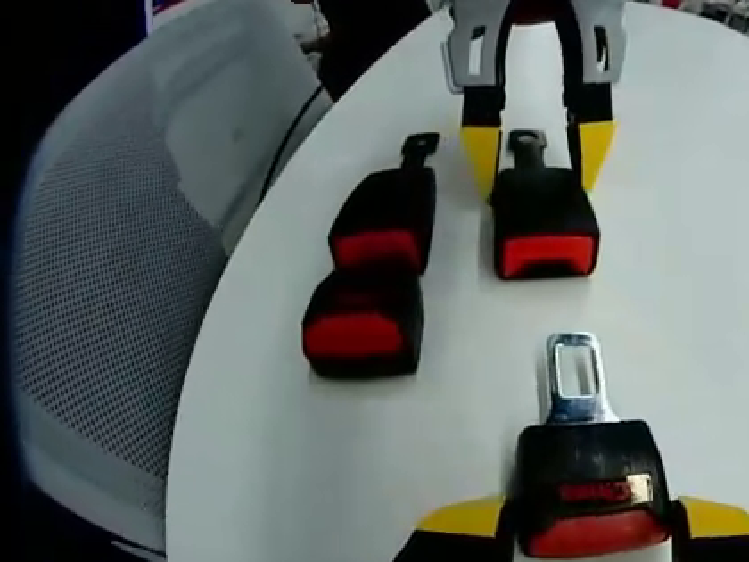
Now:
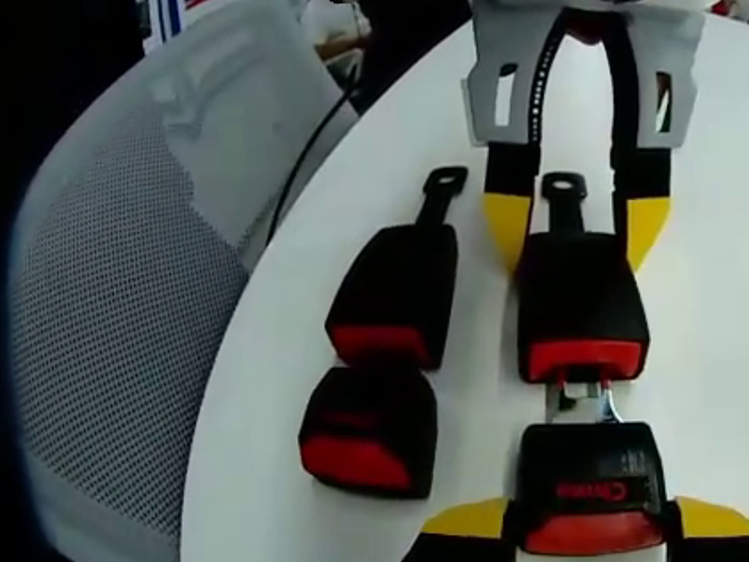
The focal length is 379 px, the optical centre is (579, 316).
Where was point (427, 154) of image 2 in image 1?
[402, 123]
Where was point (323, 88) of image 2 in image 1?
[302, 78]
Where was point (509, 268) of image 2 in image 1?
[483, 198]
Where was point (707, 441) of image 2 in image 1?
[658, 322]
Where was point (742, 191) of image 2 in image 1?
[681, 146]
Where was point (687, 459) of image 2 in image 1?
[642, 335]
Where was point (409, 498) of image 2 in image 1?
[401, 374]
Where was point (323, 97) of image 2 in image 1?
[301, 88]
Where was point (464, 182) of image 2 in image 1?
[437, 144]
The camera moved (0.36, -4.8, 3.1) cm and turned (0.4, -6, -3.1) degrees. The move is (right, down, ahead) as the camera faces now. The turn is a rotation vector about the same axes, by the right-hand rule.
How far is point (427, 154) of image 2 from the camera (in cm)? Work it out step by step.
In image 1: (402, 123)
Lens distortion: too large to triangulate
Depth ≈ 26.5 cm
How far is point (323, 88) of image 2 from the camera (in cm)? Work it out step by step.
In image 1: (302, 78)
Lens distortion: too large to triangulate
Depth ≈ 26.1 cm
